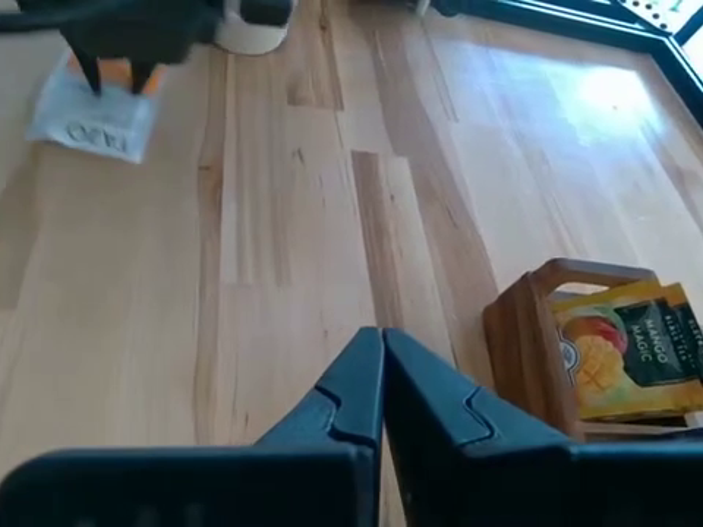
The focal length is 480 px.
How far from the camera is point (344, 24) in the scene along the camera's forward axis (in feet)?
1.391

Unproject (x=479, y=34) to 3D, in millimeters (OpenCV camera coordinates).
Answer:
(129, -232, 480)

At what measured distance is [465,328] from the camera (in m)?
0.290

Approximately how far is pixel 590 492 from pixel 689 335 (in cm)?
25.2

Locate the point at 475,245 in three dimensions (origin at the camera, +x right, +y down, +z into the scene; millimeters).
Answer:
(85, -13, 329)

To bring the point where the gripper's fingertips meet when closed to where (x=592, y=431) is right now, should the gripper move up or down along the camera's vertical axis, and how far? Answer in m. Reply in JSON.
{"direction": "down", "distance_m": 0.062}

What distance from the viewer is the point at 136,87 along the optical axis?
0.304 m

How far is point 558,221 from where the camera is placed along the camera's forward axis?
0.368 metres

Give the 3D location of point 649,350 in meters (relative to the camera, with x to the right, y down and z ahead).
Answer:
(0.149, 0.044, 0.238)

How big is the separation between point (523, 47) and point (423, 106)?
0.581ft

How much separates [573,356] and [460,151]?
0.192 meters

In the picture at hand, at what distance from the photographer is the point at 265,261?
275mm

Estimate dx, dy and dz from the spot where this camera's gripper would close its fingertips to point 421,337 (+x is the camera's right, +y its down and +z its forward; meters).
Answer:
(0.032, 0.024, 0.168)

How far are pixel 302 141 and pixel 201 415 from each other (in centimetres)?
19.7

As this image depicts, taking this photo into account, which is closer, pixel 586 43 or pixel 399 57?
pixel 399 57

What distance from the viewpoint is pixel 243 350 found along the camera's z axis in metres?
0.243

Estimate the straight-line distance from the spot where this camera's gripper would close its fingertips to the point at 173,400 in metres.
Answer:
0.151

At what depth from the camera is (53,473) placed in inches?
1.33

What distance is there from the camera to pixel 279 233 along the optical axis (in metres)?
0.287

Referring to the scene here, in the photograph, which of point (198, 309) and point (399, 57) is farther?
point (399, 57)

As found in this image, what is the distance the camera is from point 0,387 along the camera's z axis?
0.202m

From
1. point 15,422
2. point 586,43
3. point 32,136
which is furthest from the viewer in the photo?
point 586,43

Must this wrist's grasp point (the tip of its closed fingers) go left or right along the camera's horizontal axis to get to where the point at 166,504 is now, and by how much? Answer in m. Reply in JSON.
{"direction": "left", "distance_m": 0.023}

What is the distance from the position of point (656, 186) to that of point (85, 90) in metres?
0.467

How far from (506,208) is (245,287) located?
206 mm

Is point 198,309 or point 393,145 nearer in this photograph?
point 198,309

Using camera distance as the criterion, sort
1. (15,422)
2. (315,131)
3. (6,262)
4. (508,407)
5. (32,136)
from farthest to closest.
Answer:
(315,131) > (32,136) > (6,262) > (15,422) > (508,407)
